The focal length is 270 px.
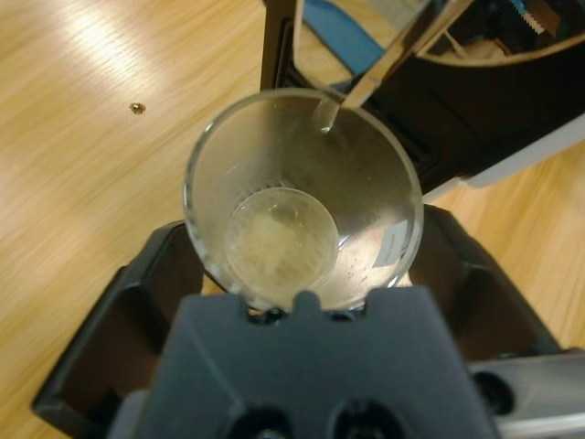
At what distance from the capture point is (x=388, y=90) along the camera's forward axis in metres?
0.079

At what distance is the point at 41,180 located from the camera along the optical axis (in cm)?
16.2

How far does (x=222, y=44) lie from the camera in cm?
21.4

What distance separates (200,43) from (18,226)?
0.178 metres

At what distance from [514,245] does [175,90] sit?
0.297m

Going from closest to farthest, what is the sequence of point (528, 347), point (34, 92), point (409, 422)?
point (409, 422), point (528, 347), point (34, 92)

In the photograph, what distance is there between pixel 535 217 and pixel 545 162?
0.067m

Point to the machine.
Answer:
(366, 77)

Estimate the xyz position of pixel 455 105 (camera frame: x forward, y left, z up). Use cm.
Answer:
(7.0, -4.1, 3.4)

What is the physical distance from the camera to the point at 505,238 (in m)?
0.230

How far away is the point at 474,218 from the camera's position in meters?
0.228

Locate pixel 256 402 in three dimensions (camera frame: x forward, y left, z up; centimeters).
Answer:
(4.2, 0.6, -2.5)

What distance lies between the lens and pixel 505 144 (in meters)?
0.071

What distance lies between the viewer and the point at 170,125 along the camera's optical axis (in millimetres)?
189

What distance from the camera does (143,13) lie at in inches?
8.11

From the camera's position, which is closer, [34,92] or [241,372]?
[241,372]

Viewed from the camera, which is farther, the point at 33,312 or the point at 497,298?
the point at 33,312

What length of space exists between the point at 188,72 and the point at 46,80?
0.094 meters
